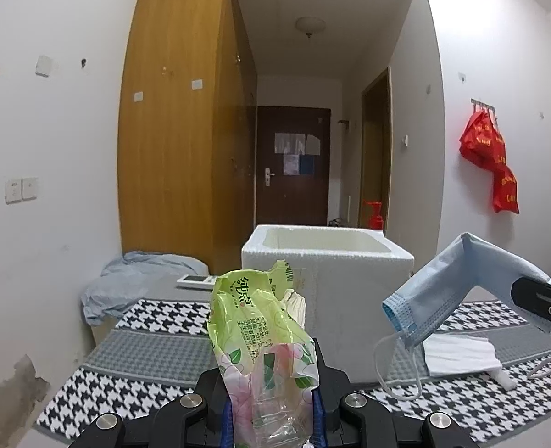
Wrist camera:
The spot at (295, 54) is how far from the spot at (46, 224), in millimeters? Approximately 3193 mm
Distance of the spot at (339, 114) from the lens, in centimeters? Approximately 380.1 cm
